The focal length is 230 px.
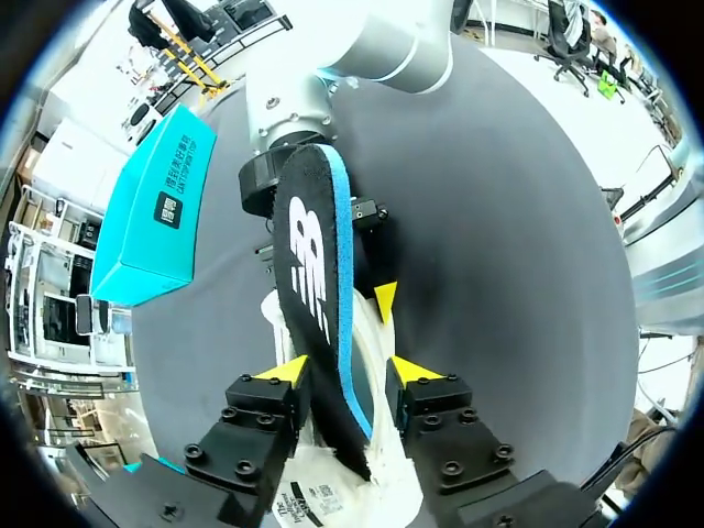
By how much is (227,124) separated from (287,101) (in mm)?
388

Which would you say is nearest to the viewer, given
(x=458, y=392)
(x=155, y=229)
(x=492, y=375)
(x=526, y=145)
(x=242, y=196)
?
(x=458, y=392)

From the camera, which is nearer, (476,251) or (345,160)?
(476,251)

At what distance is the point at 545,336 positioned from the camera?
172 mm

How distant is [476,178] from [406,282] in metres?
0.152

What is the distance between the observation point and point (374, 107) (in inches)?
11.77

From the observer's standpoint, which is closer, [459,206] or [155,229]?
[459,206]

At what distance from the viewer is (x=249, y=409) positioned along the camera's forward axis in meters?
0.071

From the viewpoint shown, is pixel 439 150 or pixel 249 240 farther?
pixel 249 240

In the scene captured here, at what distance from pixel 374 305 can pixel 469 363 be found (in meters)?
0.113

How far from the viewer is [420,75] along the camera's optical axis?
0.181 meters

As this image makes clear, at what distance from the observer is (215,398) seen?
26.3cm

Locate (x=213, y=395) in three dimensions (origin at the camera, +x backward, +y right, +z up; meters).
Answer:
(-0.265, -0.202, -0.187)

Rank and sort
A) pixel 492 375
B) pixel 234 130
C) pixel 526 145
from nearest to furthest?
pixel 492 375 → pixel 526 145 → pixel 234 130

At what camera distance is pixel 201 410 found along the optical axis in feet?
0.872

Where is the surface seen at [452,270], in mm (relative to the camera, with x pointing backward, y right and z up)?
(-219, 103, 0)

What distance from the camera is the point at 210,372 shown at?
0.900 ft

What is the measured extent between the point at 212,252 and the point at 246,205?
0.222 meters

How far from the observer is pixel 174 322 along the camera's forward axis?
319mm

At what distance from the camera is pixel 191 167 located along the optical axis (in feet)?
1.125

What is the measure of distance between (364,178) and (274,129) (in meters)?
0.129

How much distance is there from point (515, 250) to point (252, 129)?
299 mm

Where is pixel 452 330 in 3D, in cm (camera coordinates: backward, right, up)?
(-20.6, 10.0, -5.9)
